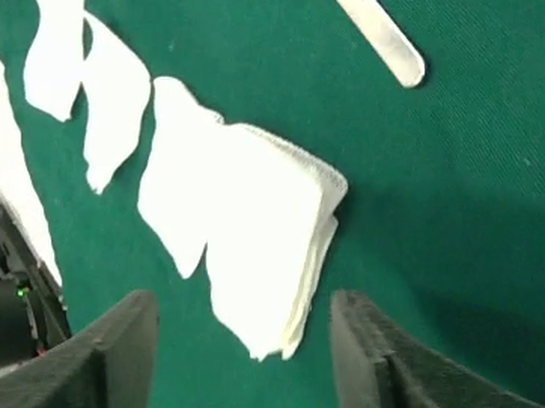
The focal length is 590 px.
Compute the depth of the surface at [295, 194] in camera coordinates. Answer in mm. 187
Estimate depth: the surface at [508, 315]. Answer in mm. 140
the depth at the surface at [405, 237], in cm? 16.0
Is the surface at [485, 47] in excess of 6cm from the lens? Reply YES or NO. YES
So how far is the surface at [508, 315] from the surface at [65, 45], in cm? 24.8
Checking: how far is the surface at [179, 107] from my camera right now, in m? 0.231
